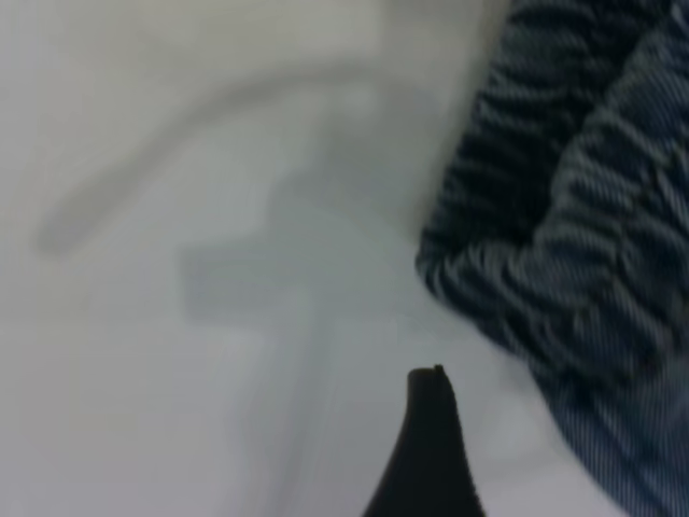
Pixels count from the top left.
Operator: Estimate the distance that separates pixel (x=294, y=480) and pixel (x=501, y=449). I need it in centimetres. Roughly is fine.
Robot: Roughly 5 centimetres.
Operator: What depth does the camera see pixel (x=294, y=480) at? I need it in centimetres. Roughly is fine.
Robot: Roughly 15 centimetres.
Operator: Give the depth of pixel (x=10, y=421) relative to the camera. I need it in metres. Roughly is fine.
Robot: Roughly 0.15 metres.
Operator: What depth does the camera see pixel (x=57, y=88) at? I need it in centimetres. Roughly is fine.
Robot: Roughly 13 centimetres.
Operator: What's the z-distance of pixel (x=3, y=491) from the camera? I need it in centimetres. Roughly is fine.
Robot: Roughly 15 centimetres.
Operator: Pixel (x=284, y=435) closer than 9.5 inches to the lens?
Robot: Yes.
